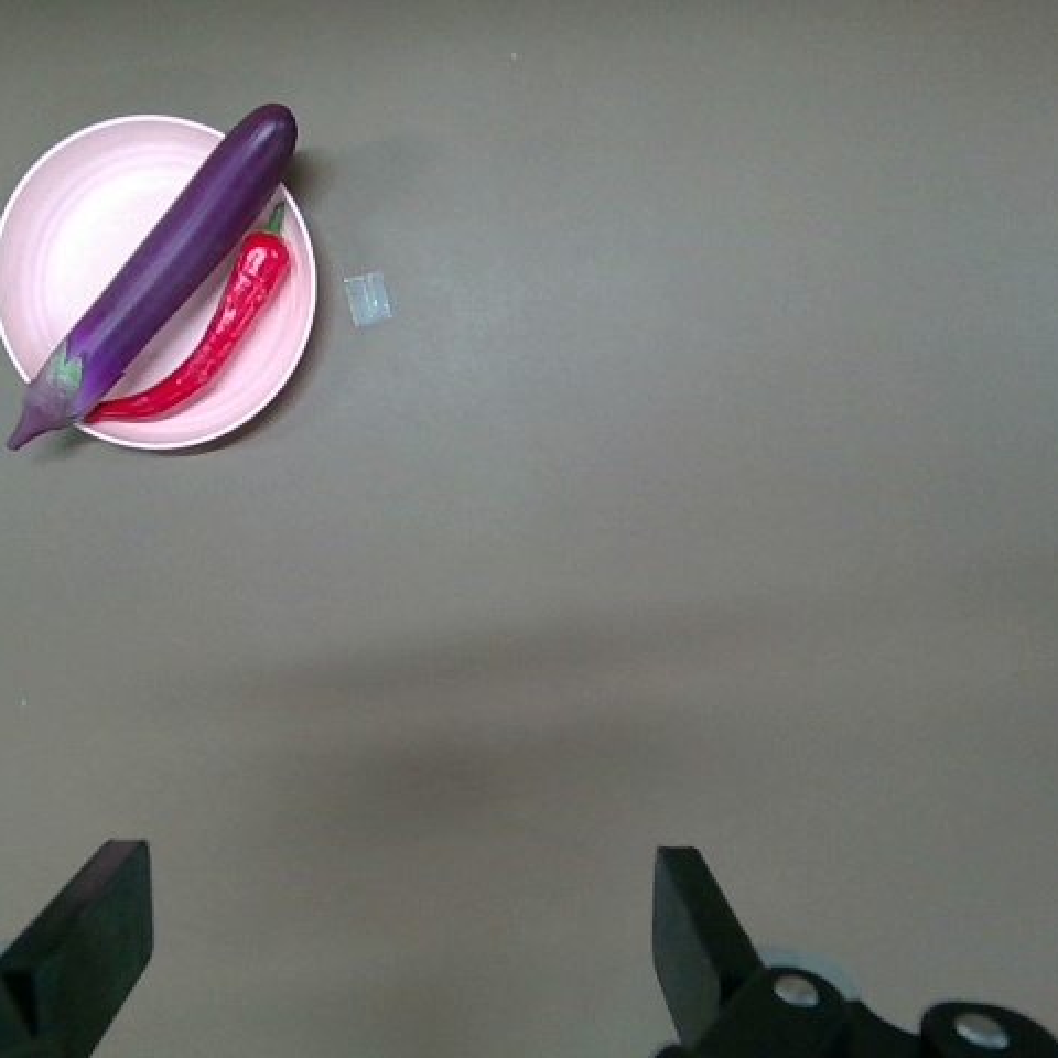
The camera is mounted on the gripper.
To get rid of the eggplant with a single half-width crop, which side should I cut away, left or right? Left.
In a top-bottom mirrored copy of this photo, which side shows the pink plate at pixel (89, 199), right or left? Left.
